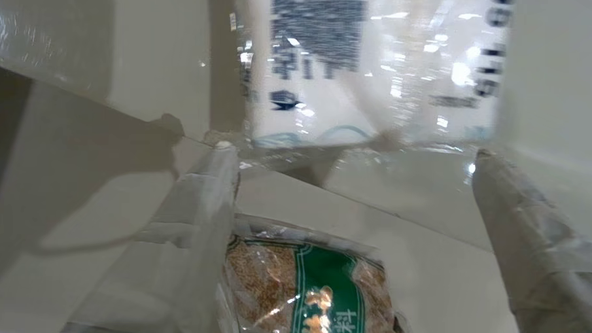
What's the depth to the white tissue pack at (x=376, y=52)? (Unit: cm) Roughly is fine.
It's 15 cm away.
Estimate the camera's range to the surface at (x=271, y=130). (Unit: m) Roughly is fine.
Roughly 0.15 m from the viewpoint.
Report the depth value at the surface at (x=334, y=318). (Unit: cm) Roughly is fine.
The camera is 38 cm from the surface at (x=334, y=318).
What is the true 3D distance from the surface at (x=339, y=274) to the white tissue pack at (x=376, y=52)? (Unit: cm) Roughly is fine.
approx 28 cm
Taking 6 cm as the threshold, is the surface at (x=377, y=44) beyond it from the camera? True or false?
True.
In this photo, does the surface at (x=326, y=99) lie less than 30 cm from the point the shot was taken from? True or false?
True.
